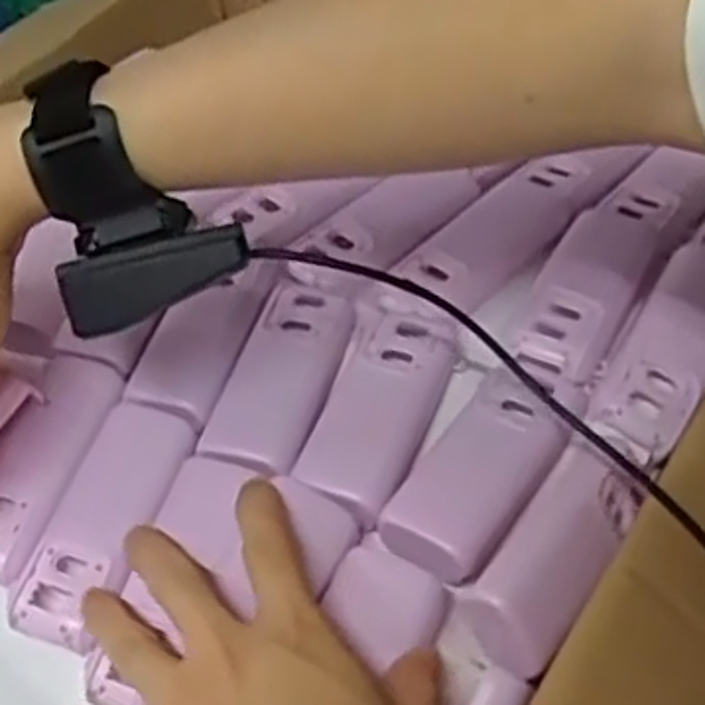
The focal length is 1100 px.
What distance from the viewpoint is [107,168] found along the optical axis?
1.228 ft

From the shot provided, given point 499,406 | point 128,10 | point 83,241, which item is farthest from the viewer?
point 128,10

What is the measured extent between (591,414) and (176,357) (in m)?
0.181

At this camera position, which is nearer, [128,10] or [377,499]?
[377,499]

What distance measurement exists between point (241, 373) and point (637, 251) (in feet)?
0.641

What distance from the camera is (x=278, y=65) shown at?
1.152ft

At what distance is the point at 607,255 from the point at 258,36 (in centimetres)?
22.8

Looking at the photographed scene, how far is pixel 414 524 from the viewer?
419 mm

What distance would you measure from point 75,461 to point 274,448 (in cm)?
8.5

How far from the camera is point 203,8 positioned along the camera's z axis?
698 millimetres

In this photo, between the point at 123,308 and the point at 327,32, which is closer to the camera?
the point at 327,32

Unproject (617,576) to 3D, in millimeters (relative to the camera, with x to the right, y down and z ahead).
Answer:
(92, 78, 389)

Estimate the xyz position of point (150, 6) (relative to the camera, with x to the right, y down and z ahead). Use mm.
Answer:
(-125, -212, 674)

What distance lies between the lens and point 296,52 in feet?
1.144

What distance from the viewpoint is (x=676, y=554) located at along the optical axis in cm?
39.8

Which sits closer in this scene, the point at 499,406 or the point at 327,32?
the point at 327,32

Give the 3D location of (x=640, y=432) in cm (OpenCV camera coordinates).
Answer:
(11.9, 3.3, 46.6)

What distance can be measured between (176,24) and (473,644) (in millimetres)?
448

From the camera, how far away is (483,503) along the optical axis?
1.409ft

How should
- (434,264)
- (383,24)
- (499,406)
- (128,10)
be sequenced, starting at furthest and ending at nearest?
(128,10) → (434,264) → (499,406) → (383,24)

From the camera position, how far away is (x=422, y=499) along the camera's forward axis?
0.425 m

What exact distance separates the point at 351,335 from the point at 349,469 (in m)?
0.081

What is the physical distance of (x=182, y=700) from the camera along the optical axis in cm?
33.0
